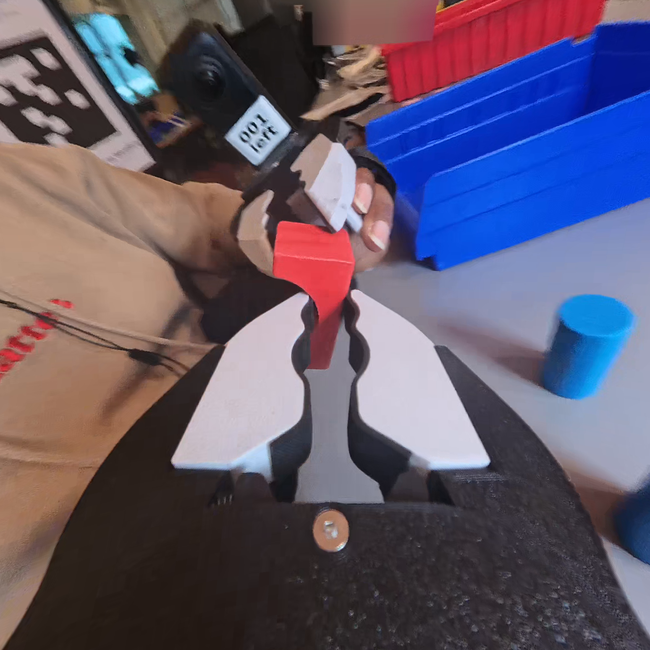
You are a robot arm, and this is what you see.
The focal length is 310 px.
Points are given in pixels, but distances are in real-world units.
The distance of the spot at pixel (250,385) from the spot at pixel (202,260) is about 37.3 centimetres.
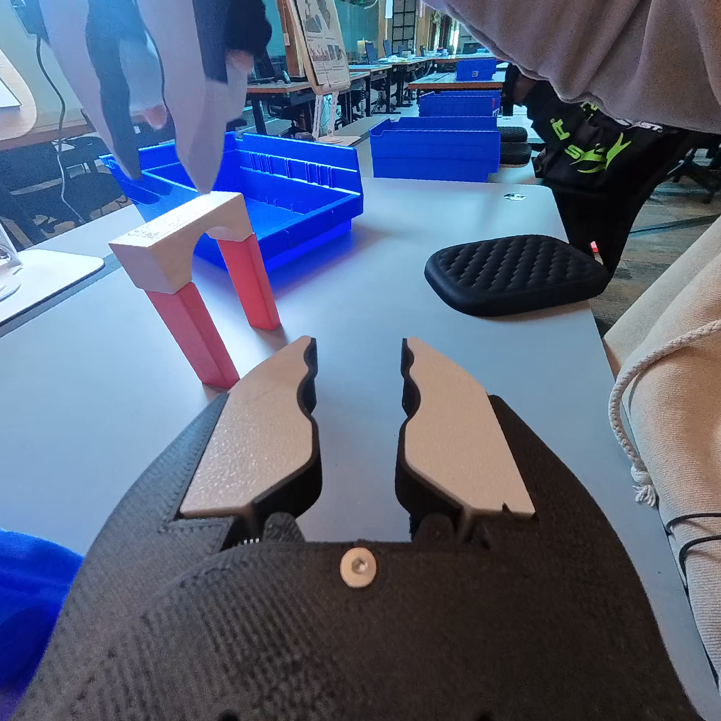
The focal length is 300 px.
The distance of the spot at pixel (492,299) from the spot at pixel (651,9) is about 20.1 centimetres.
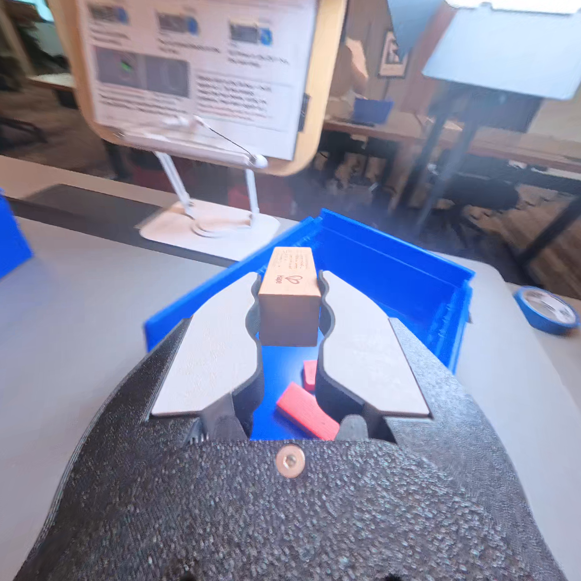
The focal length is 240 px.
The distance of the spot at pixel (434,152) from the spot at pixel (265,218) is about 108.7 centimetres.
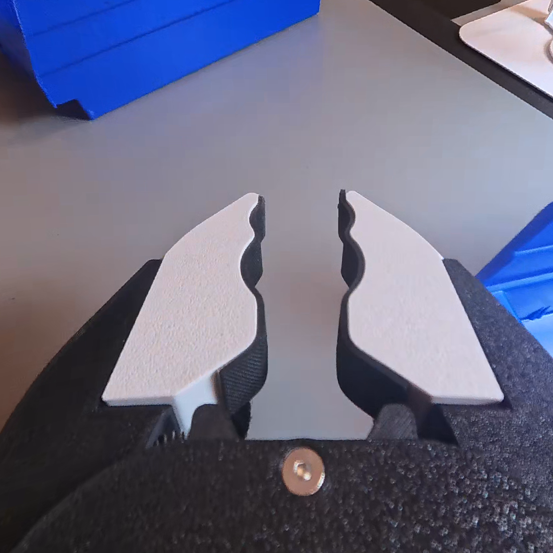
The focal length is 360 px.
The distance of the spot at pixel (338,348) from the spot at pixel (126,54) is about 29.3 centimetres.
